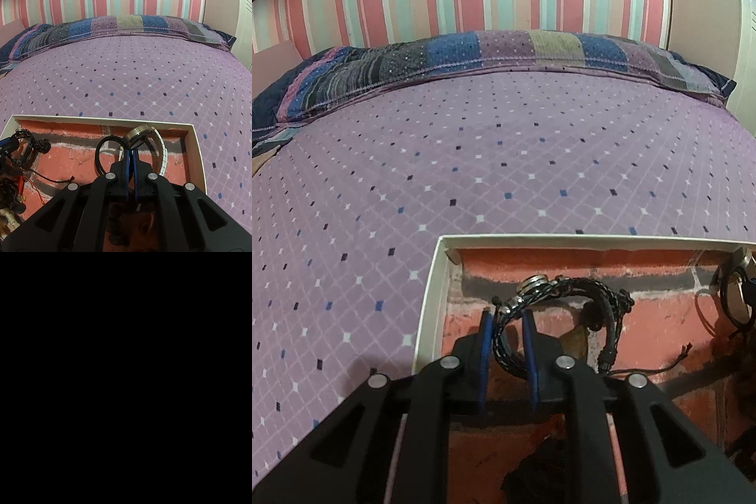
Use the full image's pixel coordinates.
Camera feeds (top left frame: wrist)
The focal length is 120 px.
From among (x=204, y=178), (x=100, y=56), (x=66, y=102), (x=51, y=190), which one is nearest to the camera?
(x=204, y=178)

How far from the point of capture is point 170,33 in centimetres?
56.9

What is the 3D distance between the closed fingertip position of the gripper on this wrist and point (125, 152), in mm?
15

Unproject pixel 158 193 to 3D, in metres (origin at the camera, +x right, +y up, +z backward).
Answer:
(0.019, -0.040, -0.061)

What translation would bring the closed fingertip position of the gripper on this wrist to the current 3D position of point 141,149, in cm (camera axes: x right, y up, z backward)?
(1.6, 0.1, -3.2)

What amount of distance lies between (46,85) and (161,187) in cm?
35.7

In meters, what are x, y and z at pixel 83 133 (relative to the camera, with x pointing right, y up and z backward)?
(-0.066, -0.012, -0.178)

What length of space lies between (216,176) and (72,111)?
27.0 cm

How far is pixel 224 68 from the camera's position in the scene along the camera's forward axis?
1.167ft

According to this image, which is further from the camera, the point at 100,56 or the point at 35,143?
the point at 100,56

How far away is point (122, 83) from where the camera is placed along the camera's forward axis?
0.25 metres

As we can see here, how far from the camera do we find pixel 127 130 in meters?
0.17

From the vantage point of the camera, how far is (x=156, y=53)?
37.9cm

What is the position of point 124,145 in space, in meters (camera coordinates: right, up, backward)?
(-0.001, -0.021, -0.130)

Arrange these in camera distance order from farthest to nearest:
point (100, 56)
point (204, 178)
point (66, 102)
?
point (100, 56) → point (66, 102) → point (204, 178)

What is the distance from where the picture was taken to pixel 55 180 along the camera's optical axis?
0.13 m

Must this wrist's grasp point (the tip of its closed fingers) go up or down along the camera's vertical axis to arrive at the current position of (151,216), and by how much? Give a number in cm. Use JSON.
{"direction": "down", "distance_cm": 7.4}

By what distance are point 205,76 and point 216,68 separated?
149 mm

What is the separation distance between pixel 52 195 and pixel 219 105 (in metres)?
0.36

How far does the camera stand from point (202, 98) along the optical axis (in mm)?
226

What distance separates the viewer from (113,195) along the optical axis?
0.218 ft

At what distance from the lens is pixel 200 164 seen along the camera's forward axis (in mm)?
118

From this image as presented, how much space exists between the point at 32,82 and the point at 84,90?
256 millimetres

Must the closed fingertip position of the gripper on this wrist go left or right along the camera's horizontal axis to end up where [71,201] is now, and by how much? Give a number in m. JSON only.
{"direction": "left", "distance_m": 0.036}

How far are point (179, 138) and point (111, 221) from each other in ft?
0.49

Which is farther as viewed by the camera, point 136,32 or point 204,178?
point 136,32

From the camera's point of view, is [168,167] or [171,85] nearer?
[168,167]
